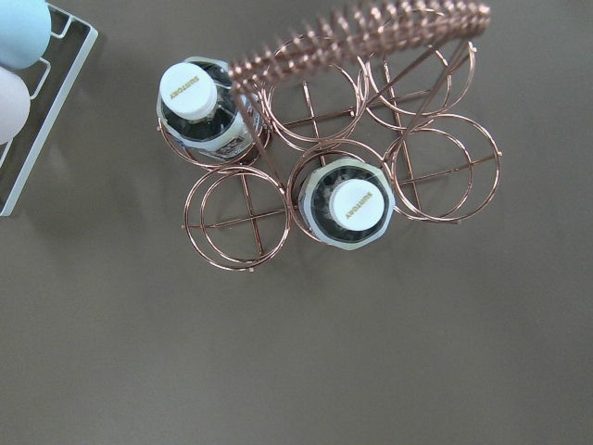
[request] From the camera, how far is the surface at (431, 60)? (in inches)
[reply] It's 19.0 in away.
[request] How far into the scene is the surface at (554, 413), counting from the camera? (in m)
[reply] Roughly 0.483 m.
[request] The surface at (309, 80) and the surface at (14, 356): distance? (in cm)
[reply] Around 46.9 cm.
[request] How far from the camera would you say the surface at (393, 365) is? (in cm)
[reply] Roughly 48.8 cm from the viewpoint.
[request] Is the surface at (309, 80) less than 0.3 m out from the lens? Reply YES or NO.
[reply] NO
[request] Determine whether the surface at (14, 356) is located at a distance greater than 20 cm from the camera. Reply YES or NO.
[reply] YES
